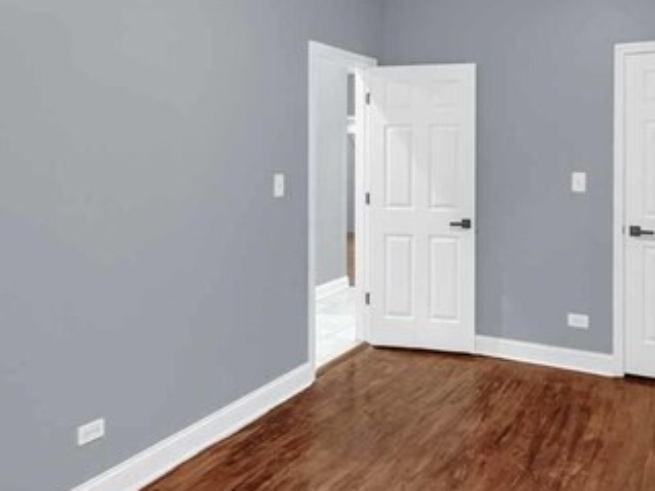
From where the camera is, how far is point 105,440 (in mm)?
2745

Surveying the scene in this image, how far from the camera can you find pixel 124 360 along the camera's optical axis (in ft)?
9.18

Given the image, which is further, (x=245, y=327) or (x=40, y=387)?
(x=245, y=327)

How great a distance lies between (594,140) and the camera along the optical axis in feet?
13.0

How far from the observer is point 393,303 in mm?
4738

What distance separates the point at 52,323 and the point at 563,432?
246 cm

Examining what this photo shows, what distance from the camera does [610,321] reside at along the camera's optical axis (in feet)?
13.3

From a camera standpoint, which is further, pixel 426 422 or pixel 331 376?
pixel 331 376

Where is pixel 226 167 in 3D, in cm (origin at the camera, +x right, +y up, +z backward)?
(-51, 41, -326)

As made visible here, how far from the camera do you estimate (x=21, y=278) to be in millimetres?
2353

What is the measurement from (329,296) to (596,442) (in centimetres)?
356

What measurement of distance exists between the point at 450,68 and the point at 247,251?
2.02 meters

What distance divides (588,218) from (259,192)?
2.13m

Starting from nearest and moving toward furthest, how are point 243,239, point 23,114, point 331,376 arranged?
point 23,114 < point 243,239 < point 331,376

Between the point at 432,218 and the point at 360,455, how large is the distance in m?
1.92

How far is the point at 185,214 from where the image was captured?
3037 millimetres

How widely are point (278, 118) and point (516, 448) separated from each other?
2.12 m

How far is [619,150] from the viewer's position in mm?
3890

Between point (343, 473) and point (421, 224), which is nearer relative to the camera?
point (343, 473)

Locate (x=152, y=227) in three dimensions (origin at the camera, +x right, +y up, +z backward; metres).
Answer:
(-0.76, 0.09, -2.87)

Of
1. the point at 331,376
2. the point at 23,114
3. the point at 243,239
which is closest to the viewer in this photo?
the point at 23,114

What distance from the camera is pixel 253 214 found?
11.4 feet

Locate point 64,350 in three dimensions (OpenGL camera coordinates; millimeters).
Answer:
(-994, -386, -2547)
